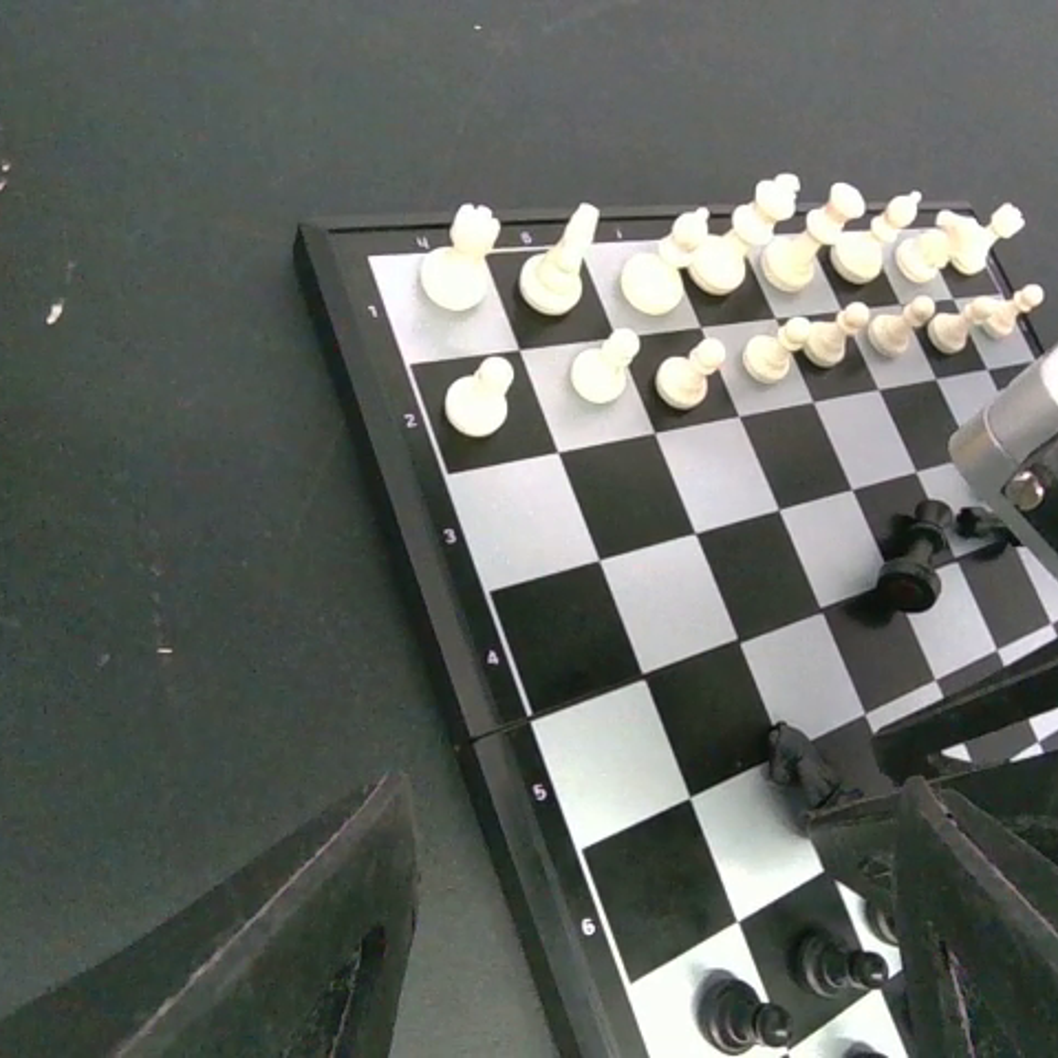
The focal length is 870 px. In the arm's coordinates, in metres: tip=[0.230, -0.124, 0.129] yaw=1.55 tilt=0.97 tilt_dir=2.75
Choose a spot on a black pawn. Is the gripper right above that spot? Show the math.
Black pawn: pixel (741, 1023)
Going straight down, the gripper lands at: (406, 876)
Offset right in the image ≈ 0.073 m
Offset up in the image ≈ -0.029 m
Image right, in the arm's axes = (cos(yaw), sin(yaw)) = (cos(1.55), sin(1.55)) = (0.021, 1.000)
Image up, in the arm's axes = (-sin(yaw), cos(yaw)) = (-1.000, 0.021)
Move = offset right × image right + offset up × image up = 0.073 × (0.021, 1.000) + (-0.029) × (-1.000, 0.021) = (0.031, 0.072) m
Goal = tip + move = (0.230, -0.124) + (0.031, 0.072) = (0.261, -0.052) m
Length of the move = √(0.031² + 0.072²) = 0.078 m
Lined up (within 0.02 m)? 0.078 ≥ 0.02, so no
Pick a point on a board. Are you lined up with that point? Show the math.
Board: pixel (642, 578)
Going straight down, the gripper lands at: (406, 876)
Offset right in the image ≈ 0.048 m
Offset up in the image ≈ 0.075 m
Image right, in the arm's axes = (cos(yaw), sin(yaw)) = (cos(1.55), sin(1.55)) = (0.021, 1.000)
Image up, in the arm's axes = (-sin(yaw), cos(yaw)) = (-1.000, 0.021)
Move = offset right × image right + offset up × image up = 0.048 × (0.021, 1.000) + 0.075 × (-1.000, 0.021) = (-0.074, 0.050) m
Goal = tip + move = (0.230, -0.124) + (-0.074, 0.050) = (0.156, -0.074) m
Length of the move = √((-0.074)² + 0.050²) = 0.089 m
Lined up (within 0.02 m)? 0.089 ≥ 0.02, so no
